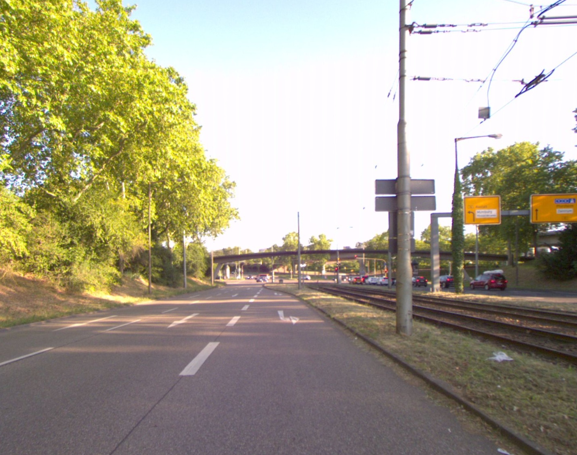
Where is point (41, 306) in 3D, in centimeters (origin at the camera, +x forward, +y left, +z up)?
(1710, 1275, -393)

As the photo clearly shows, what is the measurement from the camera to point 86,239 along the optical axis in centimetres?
2415

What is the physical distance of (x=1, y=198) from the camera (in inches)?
579

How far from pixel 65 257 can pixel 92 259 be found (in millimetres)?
1942

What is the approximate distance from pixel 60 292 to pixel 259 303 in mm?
12301

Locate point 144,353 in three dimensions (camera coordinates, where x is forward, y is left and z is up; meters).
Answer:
(7.93, 3.52, -2.88)

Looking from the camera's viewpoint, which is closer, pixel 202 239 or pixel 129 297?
pixel 129 297

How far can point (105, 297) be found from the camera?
81.3ft

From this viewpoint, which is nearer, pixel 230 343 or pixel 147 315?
pixel 230 343

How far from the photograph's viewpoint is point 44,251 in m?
22.1

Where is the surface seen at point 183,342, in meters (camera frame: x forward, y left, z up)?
(9.07, 2.95, -3.00)

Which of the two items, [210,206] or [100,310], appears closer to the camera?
[100,310]

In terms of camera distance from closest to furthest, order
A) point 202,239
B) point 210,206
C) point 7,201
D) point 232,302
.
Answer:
point 7,201, point 232,302, point 210,206, point 202,239

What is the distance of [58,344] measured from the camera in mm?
9214

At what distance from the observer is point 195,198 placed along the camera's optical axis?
42287 mm

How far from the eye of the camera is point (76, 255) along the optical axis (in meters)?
22.1

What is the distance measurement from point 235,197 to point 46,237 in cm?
4945

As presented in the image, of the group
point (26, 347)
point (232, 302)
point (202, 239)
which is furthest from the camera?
point (202, 239)

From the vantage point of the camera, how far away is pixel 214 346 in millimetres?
8668

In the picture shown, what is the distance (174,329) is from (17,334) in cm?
536

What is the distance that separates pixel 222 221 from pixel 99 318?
1896 inches

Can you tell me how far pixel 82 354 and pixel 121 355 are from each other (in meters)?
1.05

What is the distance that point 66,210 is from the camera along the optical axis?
2554cm
